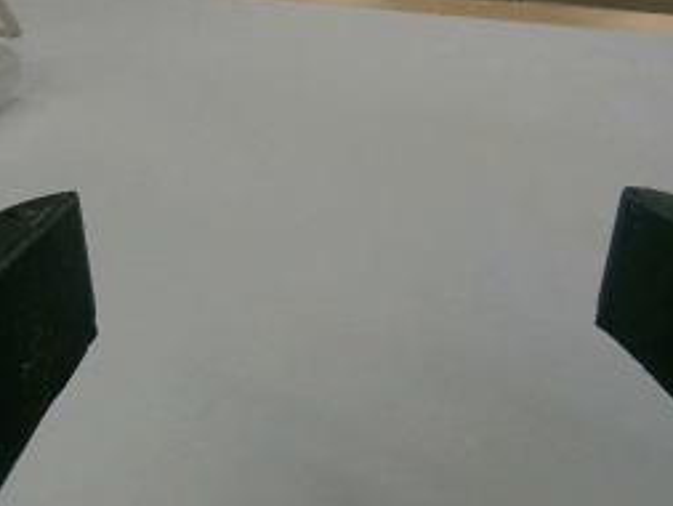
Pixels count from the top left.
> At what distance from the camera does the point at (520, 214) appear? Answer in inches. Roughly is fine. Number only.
9
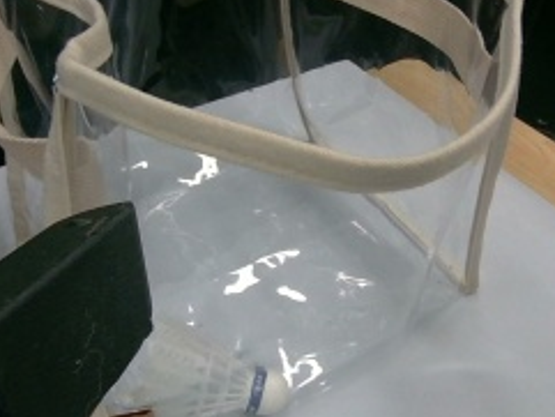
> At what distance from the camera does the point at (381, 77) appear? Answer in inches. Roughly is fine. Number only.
22
